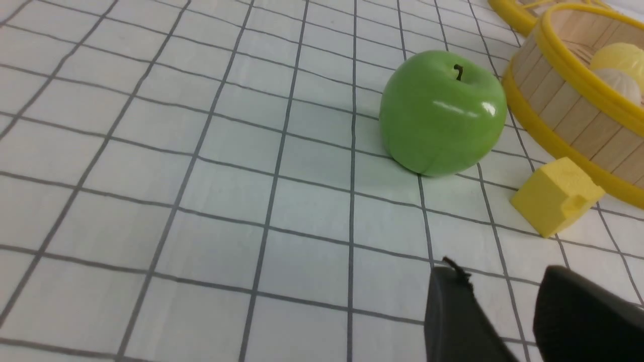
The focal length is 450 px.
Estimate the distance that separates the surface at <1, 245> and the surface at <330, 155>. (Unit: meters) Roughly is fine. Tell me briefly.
The surface at <1, 245> and the surface at <330, 155> are 0.18 meters apart.

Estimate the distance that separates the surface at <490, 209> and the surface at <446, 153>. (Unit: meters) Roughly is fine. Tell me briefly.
The surface at <490, 209> and the surface at <446, 153> are 0.06 meters apart.

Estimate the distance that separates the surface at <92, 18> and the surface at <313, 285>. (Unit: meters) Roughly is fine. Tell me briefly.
The surface at <92, 18> and the surface at <313, 285> are 0.25 meters apart.

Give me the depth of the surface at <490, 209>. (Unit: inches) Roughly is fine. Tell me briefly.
The depth of the surface at <490, 209> is 12 inches.

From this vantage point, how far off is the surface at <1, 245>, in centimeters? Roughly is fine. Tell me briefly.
The camera sees the surface at <1, 245> at a depth of 20 centimeters.

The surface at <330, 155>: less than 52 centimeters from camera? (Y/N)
Y.

